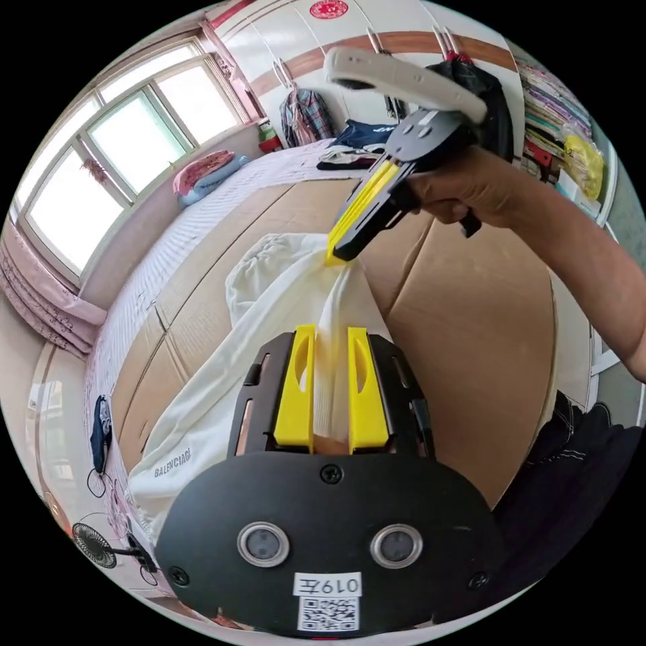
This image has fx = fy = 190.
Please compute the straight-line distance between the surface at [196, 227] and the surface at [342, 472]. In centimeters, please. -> ~127.3 cm
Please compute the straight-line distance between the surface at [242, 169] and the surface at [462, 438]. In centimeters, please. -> ~211.2 cm
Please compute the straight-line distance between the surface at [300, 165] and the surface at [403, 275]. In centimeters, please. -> ~94.7 cm
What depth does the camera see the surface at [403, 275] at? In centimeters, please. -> ~27.6 cm
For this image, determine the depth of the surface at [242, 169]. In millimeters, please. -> ~1256 mm
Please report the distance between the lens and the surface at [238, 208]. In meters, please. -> ~0.653 m
